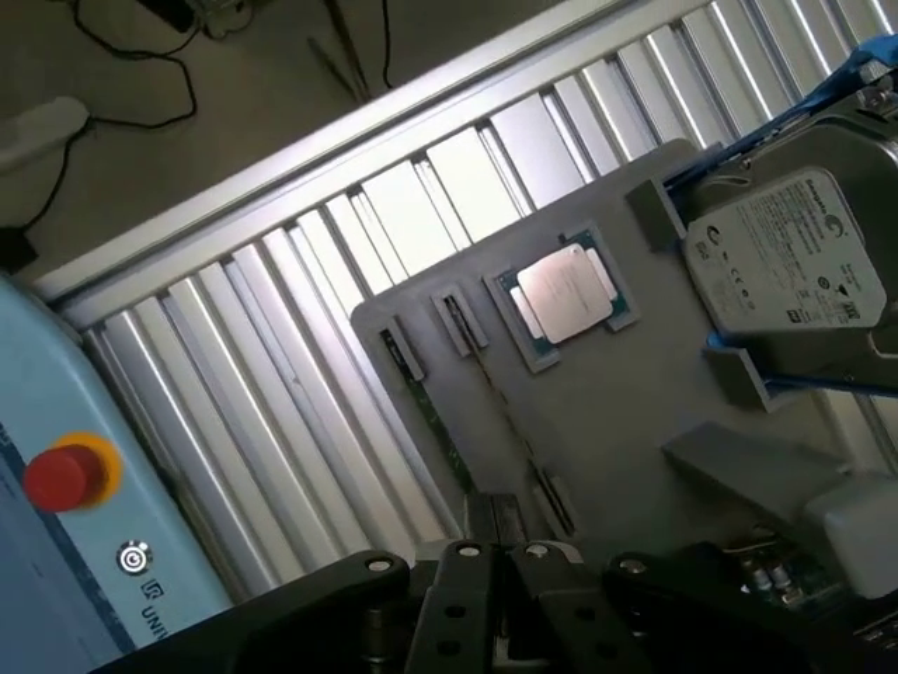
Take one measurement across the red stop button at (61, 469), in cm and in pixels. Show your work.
Actual size ≈ 2.8 cm
Opposite edges: (56, 447), (71, 509)
Size in pixels = √((71 - 56)² + (509 - 447)²) = 64 px
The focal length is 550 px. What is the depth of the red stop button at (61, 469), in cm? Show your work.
Distance = focal length × actual size / size in pixels = 550 × 2.8 / 64 = 24.1 cm
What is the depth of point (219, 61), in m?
1.11
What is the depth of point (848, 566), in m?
0.16
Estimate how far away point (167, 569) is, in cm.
26.5
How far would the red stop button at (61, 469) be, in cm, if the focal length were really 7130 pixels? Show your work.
Distance = focal length × actual size / size in pixels = 7130 × 2.8 / 64 = 311.9 cm
